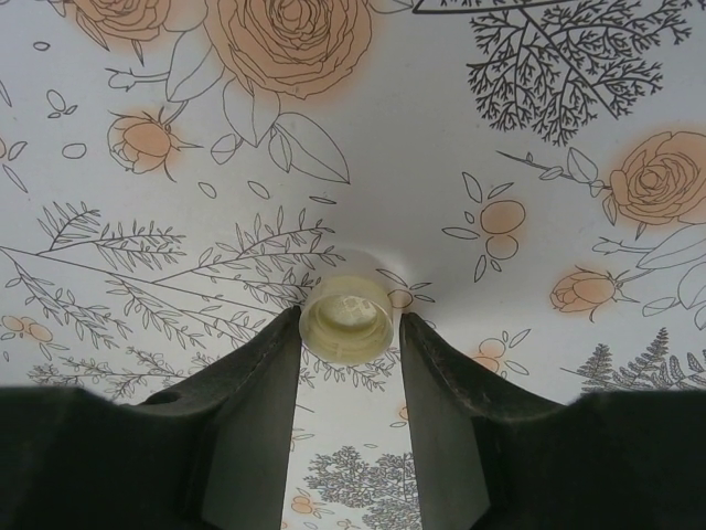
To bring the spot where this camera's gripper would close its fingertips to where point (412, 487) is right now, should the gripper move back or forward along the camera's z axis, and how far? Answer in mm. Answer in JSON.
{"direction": "forward", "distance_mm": 56}

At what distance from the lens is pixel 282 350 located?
4.31 inches

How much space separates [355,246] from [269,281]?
32 millimetres

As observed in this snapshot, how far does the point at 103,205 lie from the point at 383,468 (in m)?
0.159

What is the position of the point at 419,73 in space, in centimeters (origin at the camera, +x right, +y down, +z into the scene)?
(1.6, -4.7, 10.7)

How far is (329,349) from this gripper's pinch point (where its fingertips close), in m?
0.013

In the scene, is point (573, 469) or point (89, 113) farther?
point (89, 113)

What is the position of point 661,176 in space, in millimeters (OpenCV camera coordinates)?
(82, -23, 115)

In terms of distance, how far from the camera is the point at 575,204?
0.122m

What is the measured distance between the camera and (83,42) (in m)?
0.109

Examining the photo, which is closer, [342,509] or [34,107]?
[34,107]

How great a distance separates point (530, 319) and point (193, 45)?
5.06 inches

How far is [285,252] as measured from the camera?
0.138m

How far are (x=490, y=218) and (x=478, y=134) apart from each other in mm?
25

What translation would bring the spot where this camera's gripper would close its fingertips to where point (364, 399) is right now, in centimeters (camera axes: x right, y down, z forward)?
(0.6, 3.5, 2.4)

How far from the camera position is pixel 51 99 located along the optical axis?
0.387 feet

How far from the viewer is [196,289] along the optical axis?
0.150 metres

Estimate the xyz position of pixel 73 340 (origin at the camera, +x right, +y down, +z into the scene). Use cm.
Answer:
(-11.1, 3.0, 17.0)

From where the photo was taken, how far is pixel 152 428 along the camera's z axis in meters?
0.045

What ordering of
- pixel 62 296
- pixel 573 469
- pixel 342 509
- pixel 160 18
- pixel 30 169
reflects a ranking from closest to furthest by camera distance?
1. pixel 573 469
2. pixel 160 18
3. pixel 30 169
4. pixel 62 296
5. pixel 342 509

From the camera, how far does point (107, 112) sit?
11.8cm

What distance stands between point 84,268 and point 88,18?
81 millimetres

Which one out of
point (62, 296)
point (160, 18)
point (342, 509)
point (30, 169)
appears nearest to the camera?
point (160, 18)

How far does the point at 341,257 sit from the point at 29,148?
9.8 centimetres

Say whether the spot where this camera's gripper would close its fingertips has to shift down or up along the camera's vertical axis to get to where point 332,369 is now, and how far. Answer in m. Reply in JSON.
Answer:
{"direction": "down", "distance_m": 0.021}

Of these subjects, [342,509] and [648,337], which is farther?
[342,509]

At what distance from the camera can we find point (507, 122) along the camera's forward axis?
0.111 m
